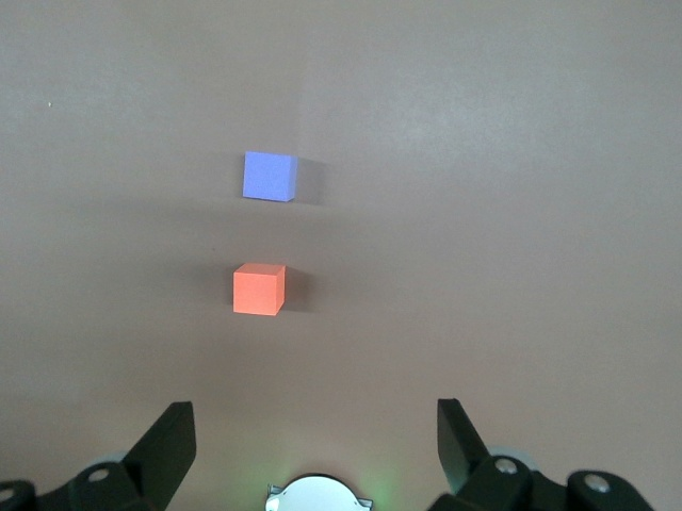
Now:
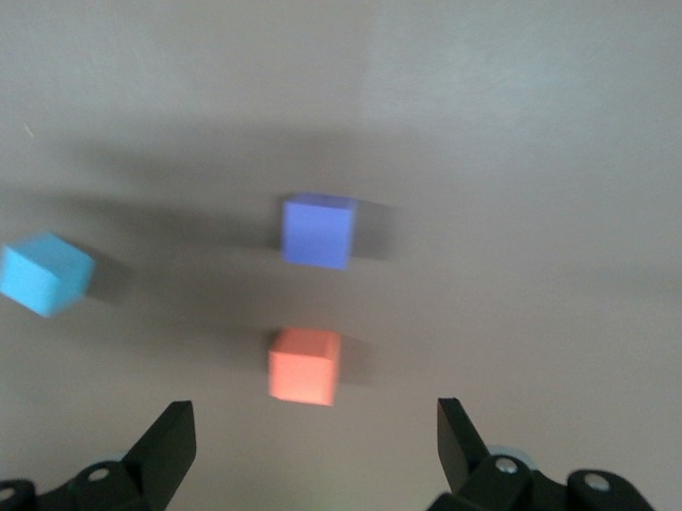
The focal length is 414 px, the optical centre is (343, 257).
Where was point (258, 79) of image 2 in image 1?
[229, 68]
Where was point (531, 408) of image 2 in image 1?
[438, 325]
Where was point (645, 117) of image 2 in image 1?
[494, 98]
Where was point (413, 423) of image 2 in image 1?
[348, 343]
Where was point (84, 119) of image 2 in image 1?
[96, 96]
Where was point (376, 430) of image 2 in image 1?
[319, 351]
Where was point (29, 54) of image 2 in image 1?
[58, 47]
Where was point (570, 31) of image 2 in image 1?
[441, 39]
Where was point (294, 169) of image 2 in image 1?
[255, 135]
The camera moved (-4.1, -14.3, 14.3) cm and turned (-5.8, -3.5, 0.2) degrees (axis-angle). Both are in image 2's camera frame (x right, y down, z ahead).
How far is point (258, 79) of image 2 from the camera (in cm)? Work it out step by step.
Same point in image 1: (229, 68)
Lens distortion: small
Corrected for the turn = (229, 68) rotated by (5.8, 3.5, -0.2) degrees = (250, 19)
Disparity in y = 19 - 79 = -60 px
Pixels from centre = 19 - 257 = -238 px
Depth = (focal length × move down - pixels from centre × move ahead) / disparity = (414 × (-14.3) - (-238) × 14.3) / (-60) = (-5920.2 - (-3403.4)) / (-60) = -2516.8 / (-60) = 41.9 cm
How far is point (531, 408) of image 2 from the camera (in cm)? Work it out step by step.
Same point in image 1: (438, 325)
Lens distortion: small
Corrected for the turn = (438, 325) rotated by (5.8, 3.5, -0.2) degrees = (464, 283)
Disparity in y = 283 - 408 = -125 px
Pixels from centre = 283 - 257 = 26 px
Depth = (focal length × move down - pixels from centre × move ahead) / disparity = (414 × (-14.3) - 26 × 14.3) / (-125) = (-5920.2 - 371.8) / (-125) = -6292 / (-125) = 50.3 cm
